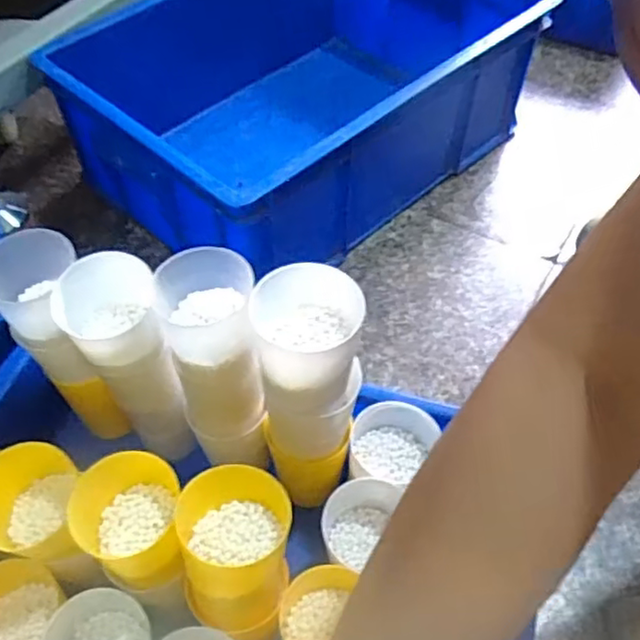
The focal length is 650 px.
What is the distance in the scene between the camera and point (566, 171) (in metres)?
1.323

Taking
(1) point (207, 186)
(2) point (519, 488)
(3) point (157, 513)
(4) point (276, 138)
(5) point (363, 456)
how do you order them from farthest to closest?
(4) point (276, 138)
(1) point (207, 186)
(5) point (363, 456)
(3) point (157, 513)
(2) point (519, 488)

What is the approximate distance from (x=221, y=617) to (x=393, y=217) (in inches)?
19.64

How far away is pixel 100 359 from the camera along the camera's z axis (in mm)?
402

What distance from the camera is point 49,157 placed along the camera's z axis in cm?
80.6

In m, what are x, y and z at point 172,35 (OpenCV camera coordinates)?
(-0.184, -0.354, 0.802)

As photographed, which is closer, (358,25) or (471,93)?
(471,93)

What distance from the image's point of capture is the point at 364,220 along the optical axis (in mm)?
747

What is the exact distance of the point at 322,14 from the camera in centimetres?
90.1

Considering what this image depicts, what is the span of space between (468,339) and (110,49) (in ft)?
1.711

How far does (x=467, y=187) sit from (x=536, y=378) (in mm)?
582

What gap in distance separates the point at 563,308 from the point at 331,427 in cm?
21.4

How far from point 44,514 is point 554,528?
1.025 ft

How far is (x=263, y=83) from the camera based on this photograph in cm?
89.9

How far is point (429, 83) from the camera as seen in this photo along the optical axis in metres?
0.632

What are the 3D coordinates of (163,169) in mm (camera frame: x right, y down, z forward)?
(-140, -134, 572)

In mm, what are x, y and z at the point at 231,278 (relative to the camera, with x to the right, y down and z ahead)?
(-57, -27, 416)

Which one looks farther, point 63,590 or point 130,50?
point 130,50

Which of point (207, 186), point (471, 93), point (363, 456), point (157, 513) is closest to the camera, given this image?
point (157, 513)

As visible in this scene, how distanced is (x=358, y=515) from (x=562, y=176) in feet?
3.462

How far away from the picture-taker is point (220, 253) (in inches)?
15.93

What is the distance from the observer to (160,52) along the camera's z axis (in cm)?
80.3

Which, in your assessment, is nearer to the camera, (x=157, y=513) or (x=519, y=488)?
(x=519, y=488)
